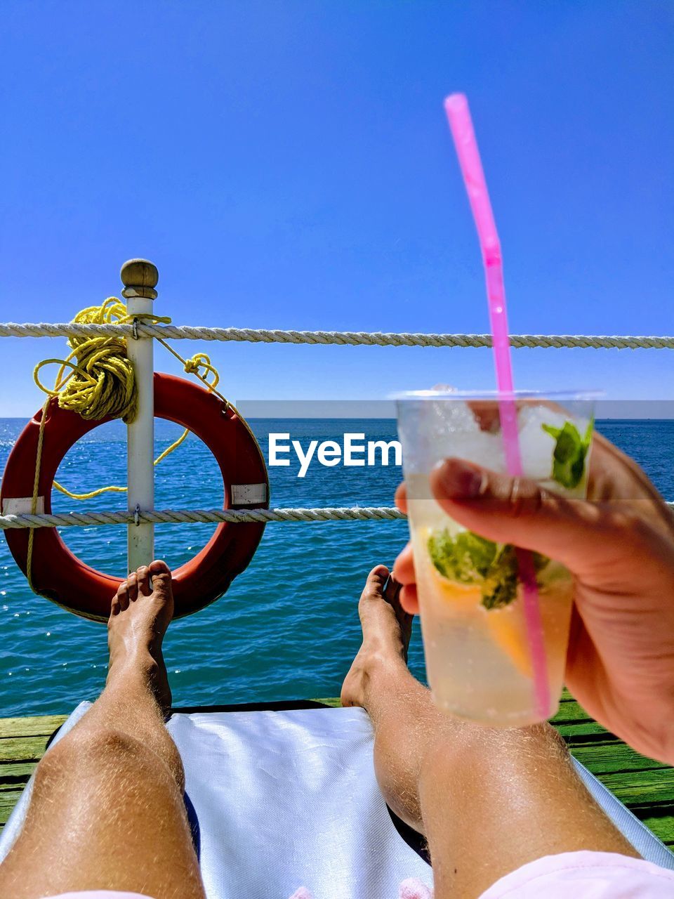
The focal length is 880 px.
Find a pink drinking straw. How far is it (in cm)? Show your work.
Location: (503, 368)
Edges: (463, 93), (548, 713)
Span in the image = √((548 − 463)² + (713 − 93)²) = 626 px
True span ≈ 22.5 cm
Depth = focal length × true span ÷ span in the image = 880 × 22.5 ÷ 626 = 31.6 cm
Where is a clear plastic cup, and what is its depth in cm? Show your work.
Location: (484, 565)
Edges: (490, 393), (490, 725)
Span in the image = 725 − 393 = 332 px
True span ≈ 11.8 cm
Depth = focal length × true span ÷ span in the image = 880 × 11.8 ÷ 332 = 31.3 cm
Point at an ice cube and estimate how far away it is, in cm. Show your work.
Location: (538, 439)
Edges: (535, 479), (541, 405)
Span in the image = √((541 − 535)² + (479 − 405)²) = 74 px
True span ≈ 2.5 cm
Depth = focal length × true span ÷ span in the image = 880 × 2.5 ÷ 74 = 29.7 cm
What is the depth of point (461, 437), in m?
0.305
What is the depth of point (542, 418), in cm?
30.2
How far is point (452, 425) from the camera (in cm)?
30.6
